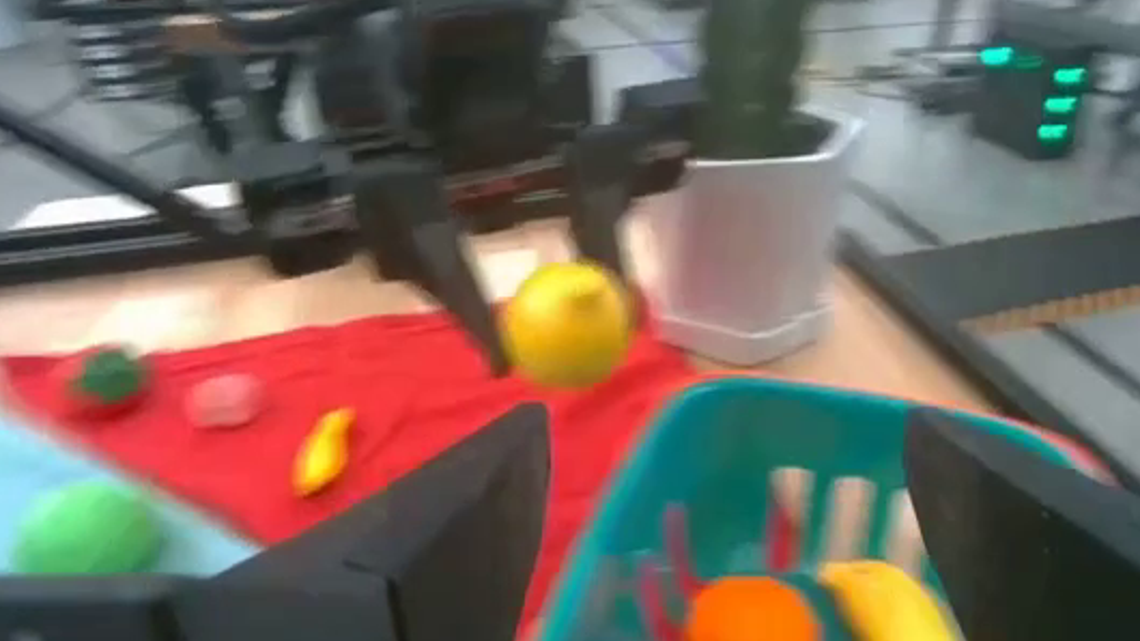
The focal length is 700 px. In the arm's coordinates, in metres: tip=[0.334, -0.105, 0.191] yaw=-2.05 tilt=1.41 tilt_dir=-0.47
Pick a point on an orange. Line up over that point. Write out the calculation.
Orange: at (753, 639)
Going straight down, the gripper lands: below the picture
Offset right in the picture ≈ 0.021 m
Offset up in the picture ≈ 0.089 m
Picture right, in the arm's axes = (cos(yaw), sin(yaw)) = (cos(-2.05), sin(-2.05)) = (-0.461, -0.887)
Picture up, in the arm's axes = (-sin(yaw), cos(yaw)) = (0.887, -0.461)
Move = offset right × picture right + offset up × picture up = 0.021 × (-0.461, -0.887) + 0.089 × (0.887, -0.461) = (0.069, -0.060) m
New position = tip + move = (0.334, -0.105) + (0.069, -0.060) = (0.403, -0.165) m
Length of the move = √(0.069² + (-0.060)²) = 0.091 m
Lined up before the move (within 0.02 m)? 0.091 ≥ 0.02, so no
